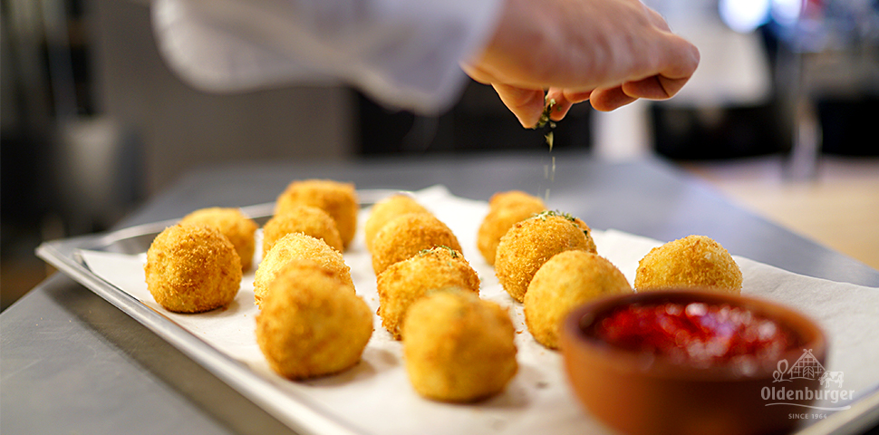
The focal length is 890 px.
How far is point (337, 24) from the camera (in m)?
0.276
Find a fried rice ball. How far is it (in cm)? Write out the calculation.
Position in the image: (312, 323)
Endpoints: (285, 265), (335, 372)
Apparent size = √((335 - 285)² + (372 - 265)²) = 118 px
True size ≈ 4.4 cm
Distance from the camera = focal length · true size / apparent size = 890 · 4.4 / 118 = 33.2 cm
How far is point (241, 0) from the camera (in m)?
0.285
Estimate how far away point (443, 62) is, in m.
0.287
